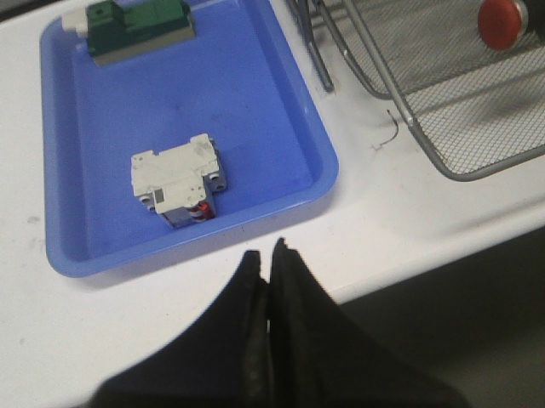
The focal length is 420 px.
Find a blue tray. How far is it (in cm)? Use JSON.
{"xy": [230, 84], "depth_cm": 45.0}
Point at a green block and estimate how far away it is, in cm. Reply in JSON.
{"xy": [122, 33], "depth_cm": 46.2}
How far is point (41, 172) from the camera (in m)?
0.43
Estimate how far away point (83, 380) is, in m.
0.33
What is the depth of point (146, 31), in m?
0.47
